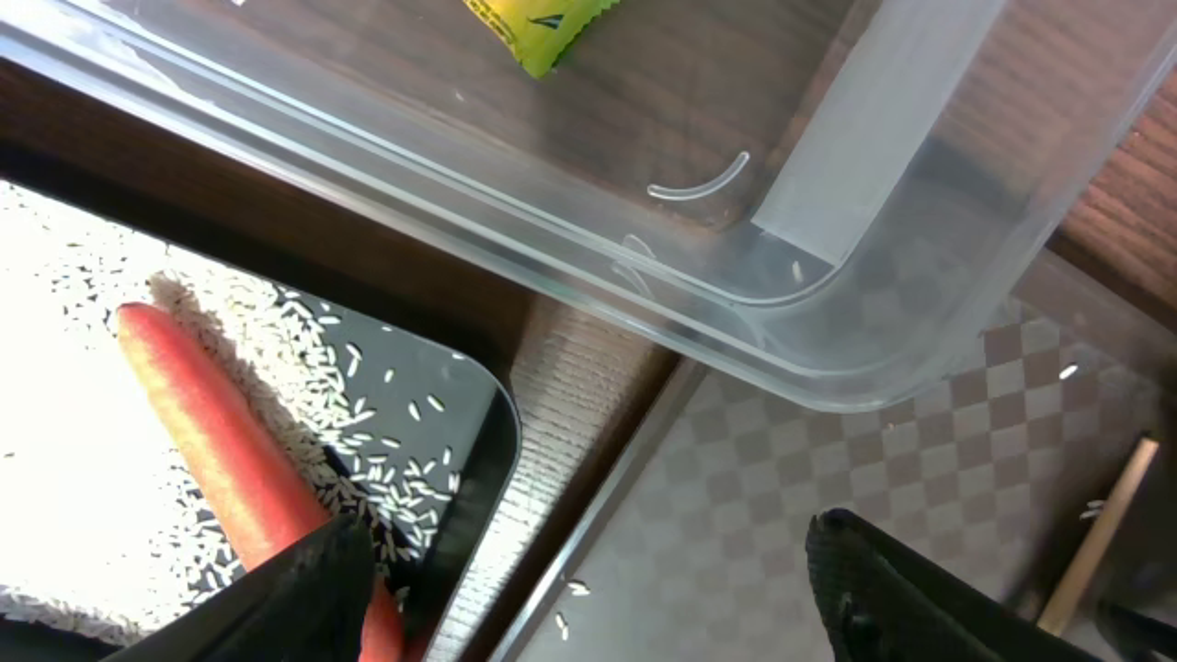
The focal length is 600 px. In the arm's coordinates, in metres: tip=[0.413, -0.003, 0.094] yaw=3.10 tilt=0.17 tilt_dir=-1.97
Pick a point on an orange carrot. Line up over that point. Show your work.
Orange carrot: at (210, 442)
Going straight down, the gripper lands at: (571, 344)
Offset right in the image ≈ -0.107 m
Offset up in the image ≈ -0.022 m
Image right, in the arm's axes = (cos(yaw), sin(yaw)) = (cos(3.10), sin(3.10)) = (-0.999, 0.042)
Image up, in the arm's axes = (-sin(yaw), cos(yaw)) = (-0.042, -0.999)
Move = offset right × image right + offset up × image up = -0.107 × (-0.999, 0.042) + (-0.022) × (-0.042, -0.999) = (0.108, 0.017) m
Target = tip + move = (0.413, -0.003) + (0.108, 0.017) = (0.521, 0.014) m
Length of the move = √(0.108² + 0.017²) = 0.109 m
Lined up already (within 0.02 m)? 0.109 ≥ 0.02, so no
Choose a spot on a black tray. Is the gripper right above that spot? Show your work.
Black tray: at (490, 442)
Going straight down, the gripper lands at: (571, 344)
Offset right in the image ≈ -0.028 m
Offset up in the image ≈ -0.033 m
Image right, in the arm's axes = (cos(yaw), sin(yaw)) = (cos(3.10), sin(3.10)) = (-0.999, 0.042)
Image up, in the arm's axes = (-sin(yaw), cos(yaw)) = (-0.042, -0.999)
Move = offset right × image right + offset up × image up = -0.028 × (-0.999, 0.042) + (-0.033) × (-0.042, -0.999) = (0.029, 0.032) m
Target = tip + move = (0.413, -0.003) + (0.029, 0.032) = (0.442, 0.029) m
Length of the move = √(0.029² + 0.032²) = 0.043 m
Lined up (within 0.02 m)? 0.043 ≥ 0.02, so no
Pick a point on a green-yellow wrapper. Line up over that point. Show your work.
Green-yellow wrapper: at (534, 28)
Going straight down, the gripper lands at: (571, 344)
Offset right in the image ≈ -0.010 m
Offset up in the image ≈ 0.089 m
Image right, in the arm's axes = (cos(yaw), sin(yaw)) = (cos(3.10), sin(3.10)) = (-0.999, 0.042)
Image up, in the arm's axes = (-sin(yaw), cos(yaw)) = (-0.042, -0.999)
Move = offset right × image right + offset up × image up = -0.010 × (-0.999, 0.042) + 0.089 × (-0.042, -0.999) = (0.006, -0.089) m
Target = tip + move = (0.413, -0.003) + (0.006, -0.089) = (0.419, -0.092) m
Length of the move = √(0.006² + (-0.089)²) = 0.089 m
Lined up already (within 0.02 m)? 0.089 ≥ 0.02, so no
